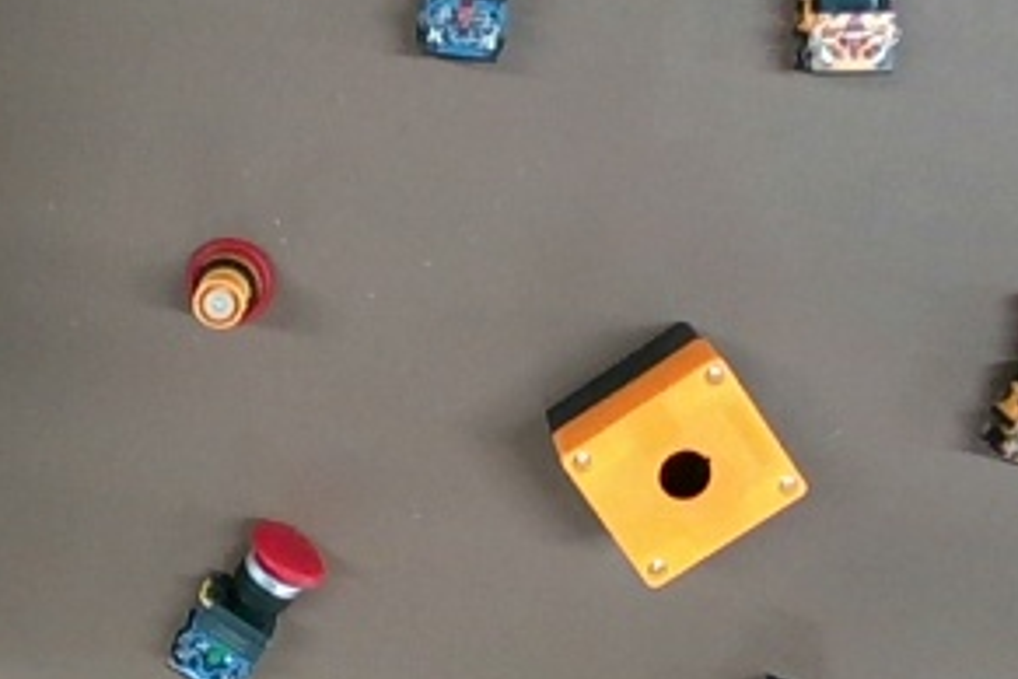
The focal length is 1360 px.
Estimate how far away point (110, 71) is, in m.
0.583
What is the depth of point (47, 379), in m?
0.614
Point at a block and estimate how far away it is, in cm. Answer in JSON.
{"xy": [666, 442], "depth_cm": 55.4}
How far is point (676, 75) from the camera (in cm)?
58.3
